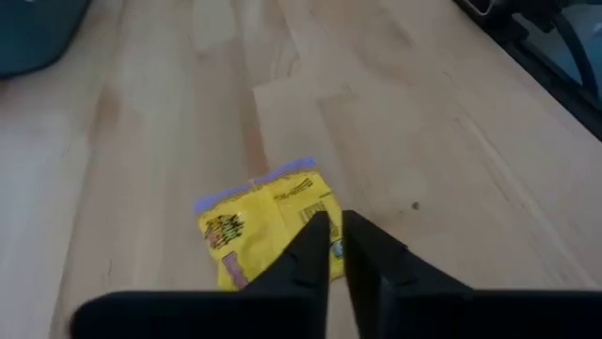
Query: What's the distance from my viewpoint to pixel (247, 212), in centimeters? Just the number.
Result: 18.0
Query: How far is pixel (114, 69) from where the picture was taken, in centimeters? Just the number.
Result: 29.9
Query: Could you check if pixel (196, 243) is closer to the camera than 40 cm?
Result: Yes
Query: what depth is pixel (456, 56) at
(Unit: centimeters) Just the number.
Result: 23.6
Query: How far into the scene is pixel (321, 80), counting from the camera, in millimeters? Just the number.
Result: 244
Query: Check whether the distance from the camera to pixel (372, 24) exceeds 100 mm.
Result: Yes
